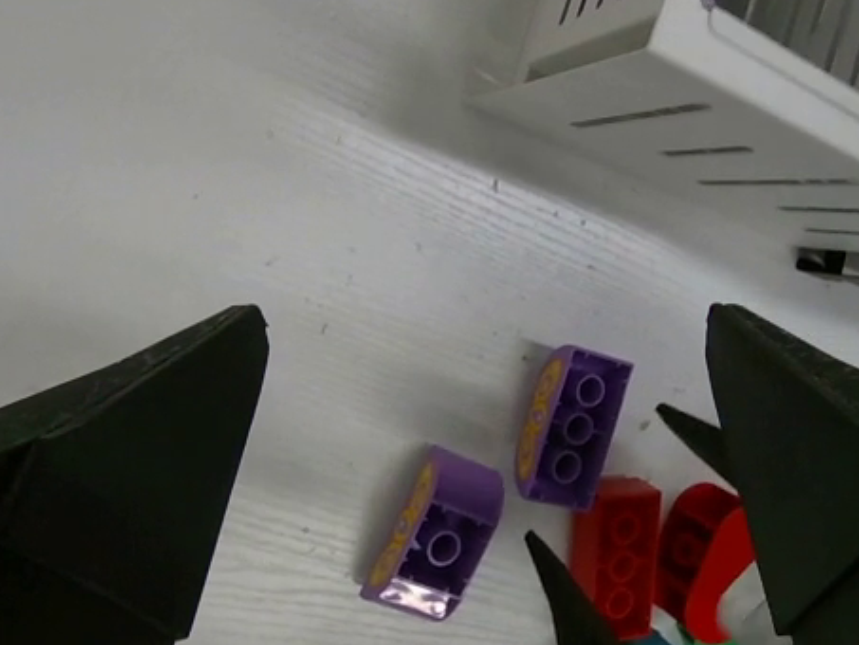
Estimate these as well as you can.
Operator: If I poke the red lego located at (615, 534) on its left side, will it slide toward the centre of the photo?
Robot: no
Operator: Assuming grippers parked at each side edge of the image and the closer one picks things up, will the right gripper pick up the red lego located at (615, 534)?
Robot: yes
